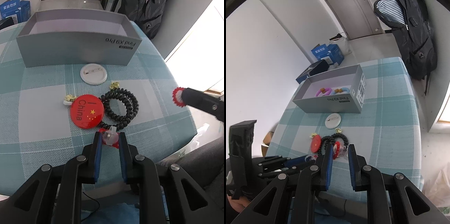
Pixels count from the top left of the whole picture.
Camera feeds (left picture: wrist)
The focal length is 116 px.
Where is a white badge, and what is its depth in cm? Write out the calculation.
Location: (93, 74)
Opposite edges: (80, 74), (107, 74)
Size in the image = 107 - 80 = 27 px
True size ≈ 4.2 cm
Distance = focal length * true size / size in the image = 116 * 4.2 / 27 = 18.0 cm
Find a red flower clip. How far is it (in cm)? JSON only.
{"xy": [108, 138], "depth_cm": 11.8}
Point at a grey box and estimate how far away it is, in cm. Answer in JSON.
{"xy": [79, 53], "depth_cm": 15.4}
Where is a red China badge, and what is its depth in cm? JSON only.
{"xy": [87, 111], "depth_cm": 13.6}
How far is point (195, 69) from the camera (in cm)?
51.3
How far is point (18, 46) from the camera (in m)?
0.10
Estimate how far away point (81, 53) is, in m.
0.15
